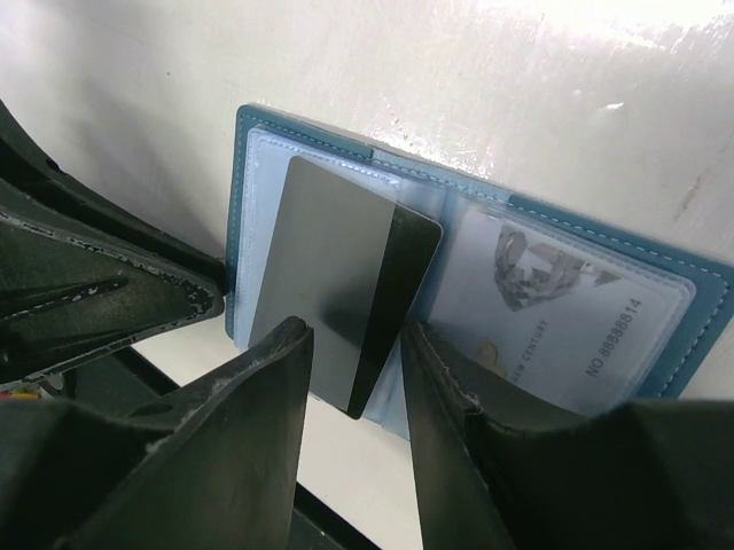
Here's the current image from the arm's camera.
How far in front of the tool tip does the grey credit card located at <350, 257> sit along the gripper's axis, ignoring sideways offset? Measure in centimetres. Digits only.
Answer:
1.8
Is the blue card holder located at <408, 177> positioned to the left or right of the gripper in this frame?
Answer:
right
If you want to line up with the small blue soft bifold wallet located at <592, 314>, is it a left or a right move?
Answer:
right
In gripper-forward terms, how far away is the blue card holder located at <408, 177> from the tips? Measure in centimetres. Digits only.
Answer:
2.7
